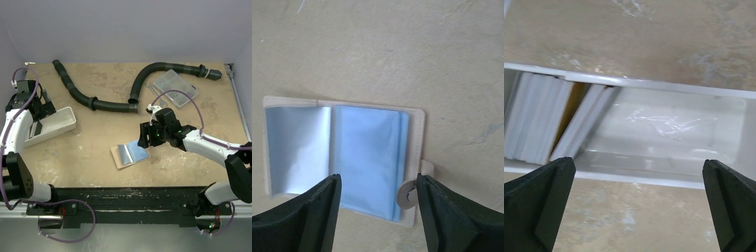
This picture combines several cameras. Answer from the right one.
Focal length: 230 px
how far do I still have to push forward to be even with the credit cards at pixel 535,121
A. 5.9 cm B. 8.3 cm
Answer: A. 5.9 cm
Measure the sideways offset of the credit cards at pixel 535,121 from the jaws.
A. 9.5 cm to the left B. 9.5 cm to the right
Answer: A. 9.5 cm to the left
